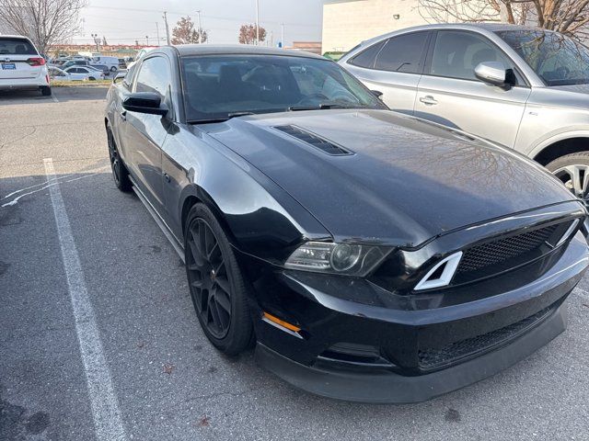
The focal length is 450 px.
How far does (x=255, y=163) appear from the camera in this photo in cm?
219

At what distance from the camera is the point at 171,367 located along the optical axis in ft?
7.62

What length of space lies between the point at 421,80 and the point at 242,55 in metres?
2.22

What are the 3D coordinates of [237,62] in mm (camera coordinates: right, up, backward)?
(-419, 1175, -3301)

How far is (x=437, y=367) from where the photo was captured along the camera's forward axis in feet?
5.99

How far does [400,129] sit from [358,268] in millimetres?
1379

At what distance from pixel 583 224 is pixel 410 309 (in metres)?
1.43

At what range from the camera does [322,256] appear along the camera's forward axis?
1775 mm

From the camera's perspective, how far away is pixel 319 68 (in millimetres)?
3693

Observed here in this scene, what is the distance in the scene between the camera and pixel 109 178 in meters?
5.57

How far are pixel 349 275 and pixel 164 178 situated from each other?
1.70 metres

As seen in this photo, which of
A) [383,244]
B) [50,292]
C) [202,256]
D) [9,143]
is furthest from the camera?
[9,143]

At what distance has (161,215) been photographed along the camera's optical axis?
325 centimetres

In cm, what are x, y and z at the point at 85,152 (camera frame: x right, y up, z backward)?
(-324, 106, -690)

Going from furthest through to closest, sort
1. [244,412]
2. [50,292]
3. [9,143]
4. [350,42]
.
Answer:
[350,42] > [9,143] > [50,292] > [244,412]

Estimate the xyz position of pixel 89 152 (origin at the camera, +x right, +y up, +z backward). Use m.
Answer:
(-3.15, 1.04, -6.85)

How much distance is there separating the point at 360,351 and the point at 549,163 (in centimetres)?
301

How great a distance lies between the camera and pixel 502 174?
2.24m

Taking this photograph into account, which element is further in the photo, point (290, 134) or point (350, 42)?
point (350, 42)

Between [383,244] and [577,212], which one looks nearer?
[383,244]

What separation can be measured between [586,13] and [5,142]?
982cm

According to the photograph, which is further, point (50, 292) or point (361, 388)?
point (50, 292)

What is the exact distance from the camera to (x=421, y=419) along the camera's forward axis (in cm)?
203
